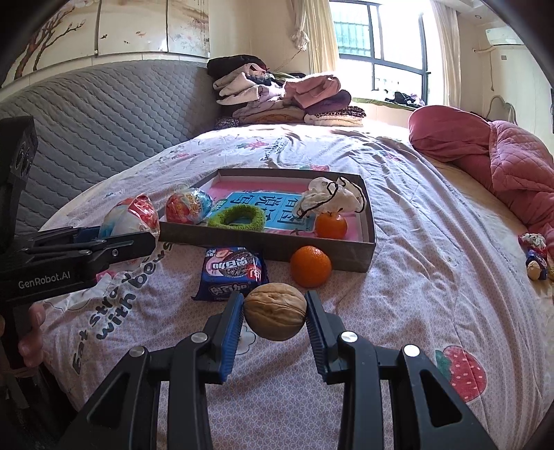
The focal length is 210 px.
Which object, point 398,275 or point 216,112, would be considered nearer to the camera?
point 398,275

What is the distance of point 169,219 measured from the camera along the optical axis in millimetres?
278

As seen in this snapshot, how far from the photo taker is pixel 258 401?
0.121m

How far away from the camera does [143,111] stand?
0.726 m

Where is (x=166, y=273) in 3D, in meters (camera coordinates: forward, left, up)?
(0.222, 0.126, -0.036)

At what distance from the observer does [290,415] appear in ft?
0.366

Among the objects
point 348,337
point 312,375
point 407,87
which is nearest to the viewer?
point 348,337

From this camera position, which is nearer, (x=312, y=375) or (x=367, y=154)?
(x=312, y=375)

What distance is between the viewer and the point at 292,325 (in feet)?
0.321

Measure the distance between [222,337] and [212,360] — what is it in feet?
0.038

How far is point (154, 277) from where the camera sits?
0.215 m

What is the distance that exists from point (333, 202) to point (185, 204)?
0.640 feet

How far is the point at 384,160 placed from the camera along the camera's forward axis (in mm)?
492

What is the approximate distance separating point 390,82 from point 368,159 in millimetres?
3226

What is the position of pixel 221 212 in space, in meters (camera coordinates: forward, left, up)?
(0.285, 0.073, 0.041)

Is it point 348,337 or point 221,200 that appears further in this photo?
point 221,200

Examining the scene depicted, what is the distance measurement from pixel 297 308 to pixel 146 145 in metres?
1.046

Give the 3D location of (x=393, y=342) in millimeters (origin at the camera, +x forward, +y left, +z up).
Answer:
(141, -97, -82)

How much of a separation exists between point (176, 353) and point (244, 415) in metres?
0.094

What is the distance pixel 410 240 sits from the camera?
0.248 meters

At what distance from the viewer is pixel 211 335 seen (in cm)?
8.2

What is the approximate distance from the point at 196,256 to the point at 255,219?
8.6 centimetres

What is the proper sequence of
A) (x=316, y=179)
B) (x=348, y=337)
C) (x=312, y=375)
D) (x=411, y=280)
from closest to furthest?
(x=348, y=337), (x=312, y=375), (x=411, y=280), (x=316, y=179)
